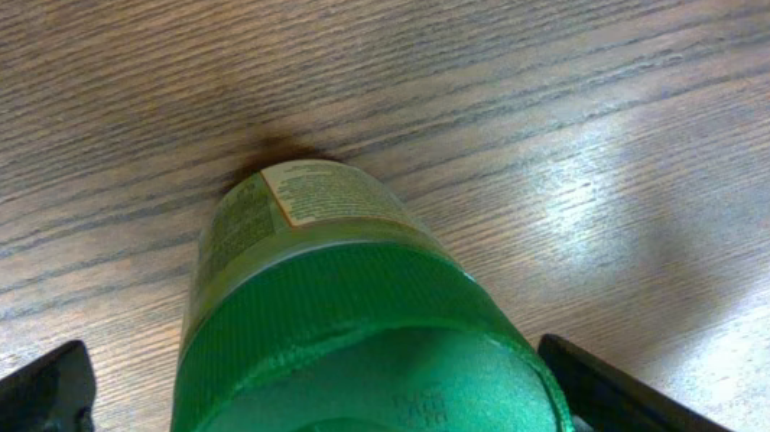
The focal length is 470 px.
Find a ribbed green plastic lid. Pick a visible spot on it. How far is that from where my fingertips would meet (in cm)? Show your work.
Where the fingertips would meet: at (311, 365), depth ≈ 9.5 cm
Ribbed green plastic lid: at (361, 359), depth ≈ 6.2 cm
Forward = object depth - fingertip depth = 6.2 - 9.5 = -3.3 cm
Right of the fingertips ≈ 0.7 cm
Down from the fingertips ≈ -1.2 cm
Distance = √(forward² + right² + down²) = √((-3.3)² + 0.7² + (-1.2)²) = 3.6 cm
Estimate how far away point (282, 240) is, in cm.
8.6
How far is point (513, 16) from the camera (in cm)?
13.6
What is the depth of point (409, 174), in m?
0.148
